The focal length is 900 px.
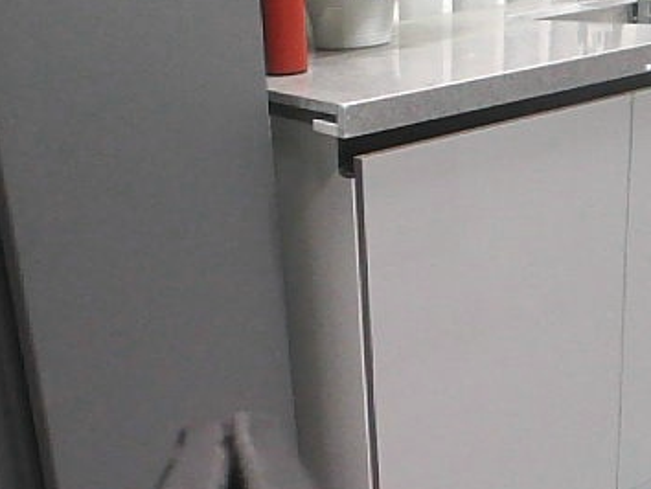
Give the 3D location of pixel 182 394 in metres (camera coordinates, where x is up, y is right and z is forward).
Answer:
(-0.156, -0.148, 0.926)

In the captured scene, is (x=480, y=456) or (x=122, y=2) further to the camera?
(x=480, y=456)

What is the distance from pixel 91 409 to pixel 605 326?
0.97 m

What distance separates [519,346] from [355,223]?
406 mm

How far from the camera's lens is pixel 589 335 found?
5.002 ft

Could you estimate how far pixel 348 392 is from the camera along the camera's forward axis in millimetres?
1268

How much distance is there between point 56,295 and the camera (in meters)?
0.82

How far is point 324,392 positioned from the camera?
51.29 inches

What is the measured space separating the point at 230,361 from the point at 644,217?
0.86m

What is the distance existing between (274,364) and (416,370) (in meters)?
0.35

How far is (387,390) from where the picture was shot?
1.27 metres

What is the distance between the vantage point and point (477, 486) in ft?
4.69

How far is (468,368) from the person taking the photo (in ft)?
4.48

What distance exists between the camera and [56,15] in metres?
0.78

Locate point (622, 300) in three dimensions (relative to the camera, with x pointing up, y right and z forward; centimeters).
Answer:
(-9.2, 48.7, 155.8)

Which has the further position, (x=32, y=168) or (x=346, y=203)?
(x=346, y=203)

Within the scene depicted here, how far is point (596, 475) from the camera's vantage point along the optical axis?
1605 mm

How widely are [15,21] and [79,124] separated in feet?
0.35

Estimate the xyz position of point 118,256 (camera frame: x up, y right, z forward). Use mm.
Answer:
(-12, -200, 857)

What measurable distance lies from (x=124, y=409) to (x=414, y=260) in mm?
512

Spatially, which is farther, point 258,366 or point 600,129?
point 600,129
